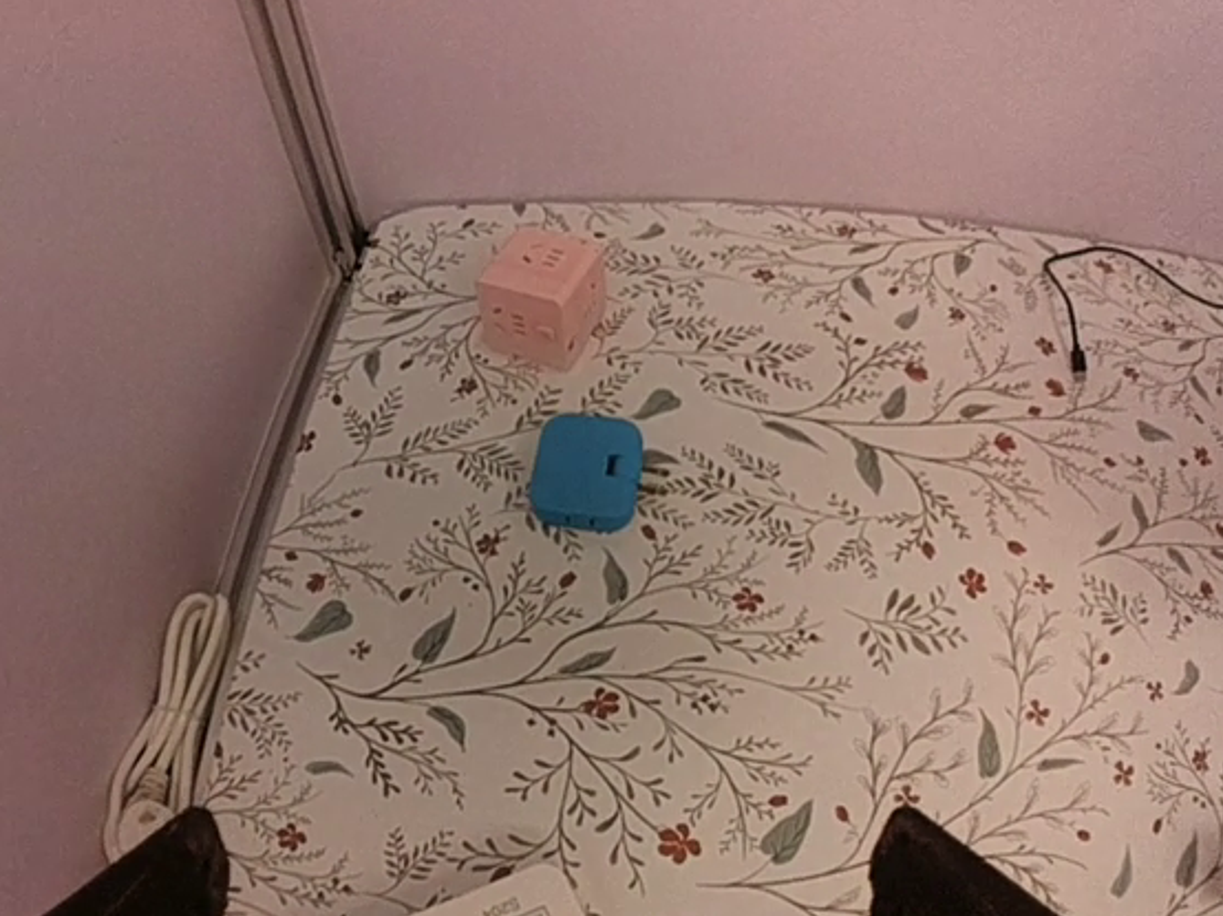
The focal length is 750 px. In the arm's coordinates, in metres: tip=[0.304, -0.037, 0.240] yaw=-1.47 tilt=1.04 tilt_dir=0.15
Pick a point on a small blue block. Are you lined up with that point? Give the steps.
Small blue block: pixel (590, 455)
Spot straight below the gripper: (585, 911)
Gap right in the picture ~ 0.006 m
Gap up in the picture ~ 0.232 m
Picture right, in the arm's axes = (cos(yaw), sin(yaw)) = (cos(-1.47), sin(-1.47)) = (0.101, -0.995)
Picture up, in the arm's axes = (-sin(yaw), cos(yaw)) = (0.995, 0.101)
Move = gap right * picture right + gap up * picture up = 0.006 * (0.101, -0.995) + 0.232 * (0.995, 0.101) = (0.231, 0.017) m
Goal = tip + move = (0.304, -0.037) + (0.231, 0.017) = (0.535, -0.020) m
Distance to move = sqrt(0.231**2 + 0.017**2) = 0.232 m
Lined up (within 0.02 m)? 0.232 >= 0.02, so no
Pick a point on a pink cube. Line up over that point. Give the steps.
Pink cube: pixel (541, 288)
Spot straight below the gripper: (585, 911)
Gap right in the picture ~ -0.018 m
Gap up in the picture ~ 0.321 m
Picture right, in the arm's axes = (cos(yaw), sin(yaw)) = (cos(-1.47), sin(-1.47)) = (0.101, -0.995)
Picture up, in the arm's axes = (-sin(yaw), cos(yaw)) = (0.995, 0.101)
Move = gap right * picture right + gap up * picture up = -0.018 * (0.101, -0.995) + 0.321 * (0.995, 0.101) = (0.318, 0.050) m
Goal = tip + move = (0.304, -0.037) + (0.318, 0.050) = (0.622, 0.013) m
Distance to move = sqrt(0.318**2 + 0.050**2) = 0.322 m
Lined up before the move (within 0.02 m)? 0.322 >= 0.02, so no
